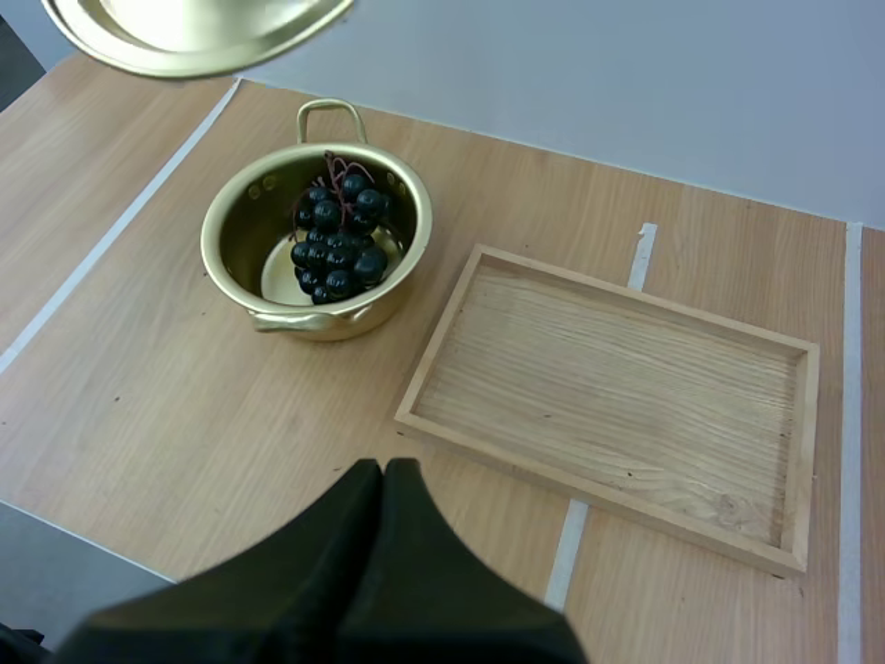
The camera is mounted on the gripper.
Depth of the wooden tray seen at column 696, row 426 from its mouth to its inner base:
1.6 centimeters
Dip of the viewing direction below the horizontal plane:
60 deg
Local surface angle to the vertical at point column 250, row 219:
10 deg
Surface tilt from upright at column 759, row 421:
89 deg
